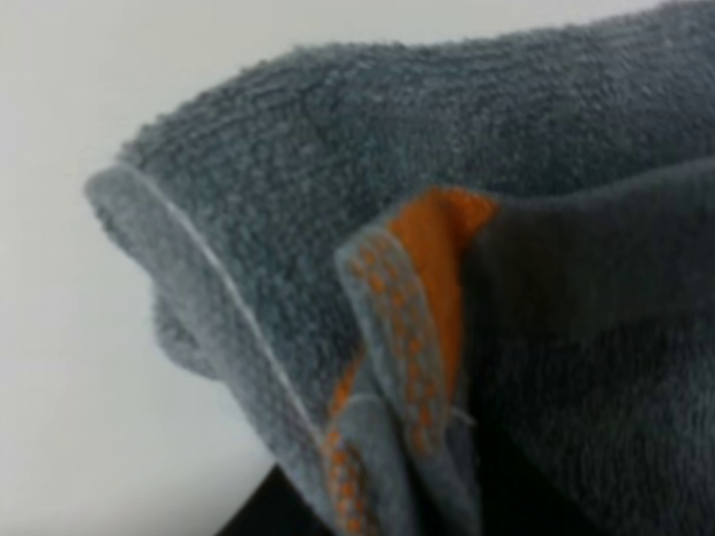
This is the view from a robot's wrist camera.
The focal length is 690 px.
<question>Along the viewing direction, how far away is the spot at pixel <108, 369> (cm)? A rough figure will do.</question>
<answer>12 cm</answer>
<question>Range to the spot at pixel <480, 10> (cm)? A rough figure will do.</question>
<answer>13 cm</answer>
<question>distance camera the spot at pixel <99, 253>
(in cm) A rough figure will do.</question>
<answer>11 cm</answer>
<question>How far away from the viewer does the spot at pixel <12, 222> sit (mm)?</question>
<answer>110 mm</answer>
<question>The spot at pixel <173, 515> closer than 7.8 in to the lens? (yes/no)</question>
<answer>yes</answer>
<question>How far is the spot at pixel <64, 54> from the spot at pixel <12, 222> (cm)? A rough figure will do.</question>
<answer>3 cm</answer>
